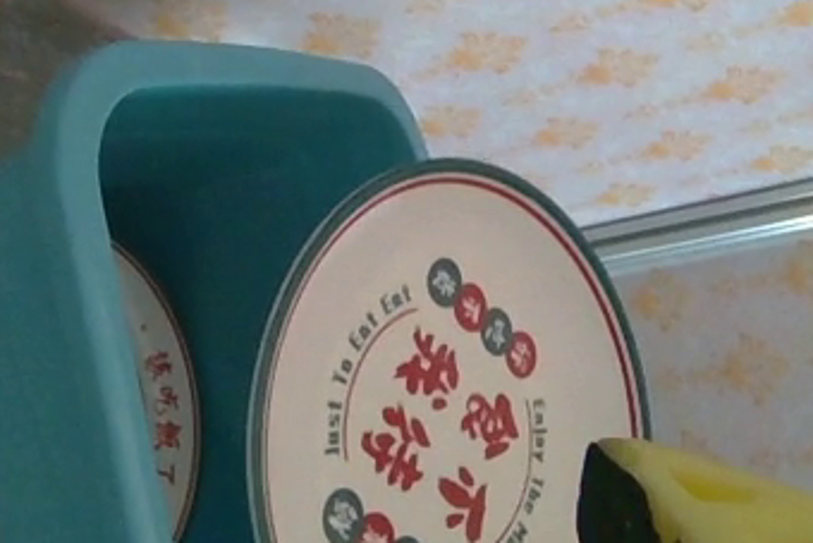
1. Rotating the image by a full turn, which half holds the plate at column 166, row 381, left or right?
left
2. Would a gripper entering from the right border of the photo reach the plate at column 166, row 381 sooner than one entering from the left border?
no
